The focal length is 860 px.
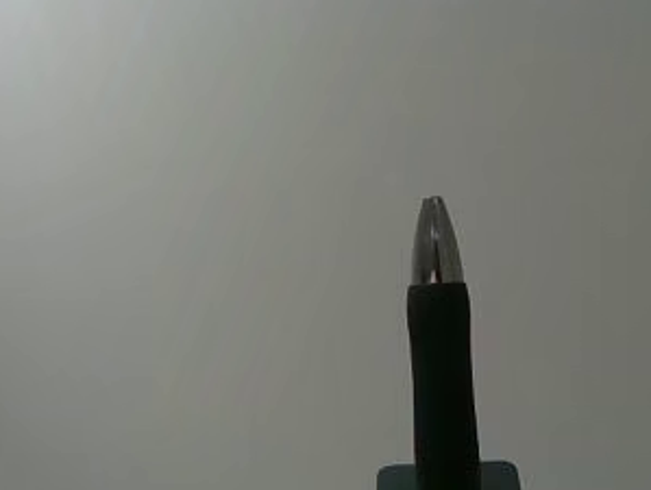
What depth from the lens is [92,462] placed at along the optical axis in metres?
0.67

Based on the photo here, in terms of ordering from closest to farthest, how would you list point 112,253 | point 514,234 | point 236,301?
point 514,234 < point 236,301 < point 112,253

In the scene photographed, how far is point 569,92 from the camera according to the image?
1.243ft

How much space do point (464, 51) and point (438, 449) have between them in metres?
0.29

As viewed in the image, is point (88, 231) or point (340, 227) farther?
point (88, 231)

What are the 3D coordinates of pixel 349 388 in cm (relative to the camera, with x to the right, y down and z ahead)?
(1.5, 8.2, 49.2)

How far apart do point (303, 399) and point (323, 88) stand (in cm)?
18.5

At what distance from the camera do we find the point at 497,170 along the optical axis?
40.9 centimetres

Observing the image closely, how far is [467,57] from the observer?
1.331 feet

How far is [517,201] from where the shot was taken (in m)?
0.41

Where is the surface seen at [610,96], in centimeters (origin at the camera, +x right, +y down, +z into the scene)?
(12.6, -6.6, 36.8)

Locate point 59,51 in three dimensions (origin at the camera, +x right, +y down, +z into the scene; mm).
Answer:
(-177, -131, 599)

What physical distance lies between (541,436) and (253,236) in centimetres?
20.3

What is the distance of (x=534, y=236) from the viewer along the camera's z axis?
40.6cm

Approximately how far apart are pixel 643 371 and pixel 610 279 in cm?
4.6

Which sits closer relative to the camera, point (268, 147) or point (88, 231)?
point (268, 147)

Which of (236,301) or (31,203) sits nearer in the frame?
(236,301)

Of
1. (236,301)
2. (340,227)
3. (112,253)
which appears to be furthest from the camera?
(112,253)

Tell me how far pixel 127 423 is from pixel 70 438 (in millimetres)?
77

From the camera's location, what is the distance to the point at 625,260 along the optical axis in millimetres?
381

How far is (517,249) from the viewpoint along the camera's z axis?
412 mm

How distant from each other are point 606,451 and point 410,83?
0.21 meters

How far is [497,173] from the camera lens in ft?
1.34
